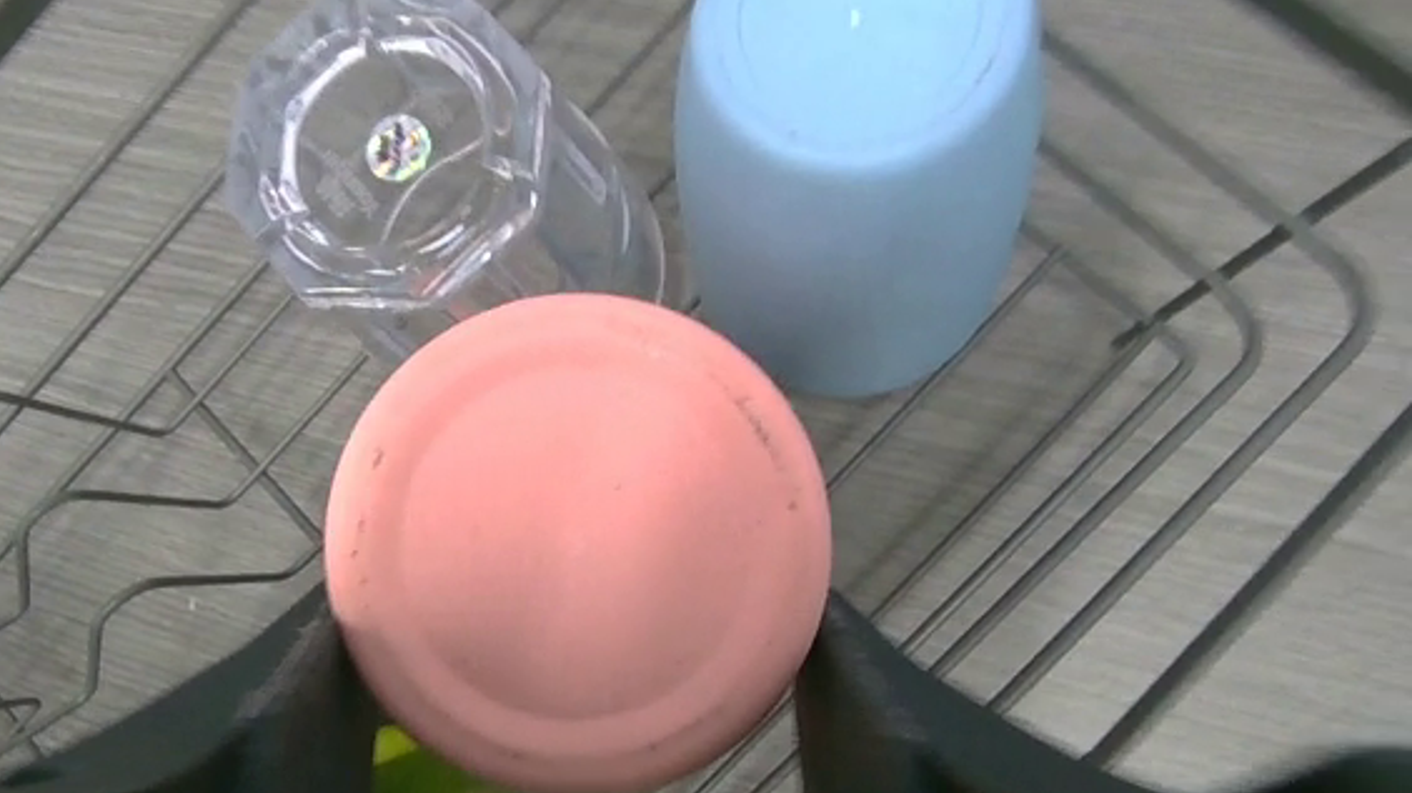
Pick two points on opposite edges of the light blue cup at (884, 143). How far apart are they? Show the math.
Real size ~ 6.0 cm
Endpoints: (674, 143), (1035, 143)
Size in the image = 1035 - 674 = 361 px
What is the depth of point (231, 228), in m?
0.317
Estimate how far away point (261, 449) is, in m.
0.306
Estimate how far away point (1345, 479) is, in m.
0.242
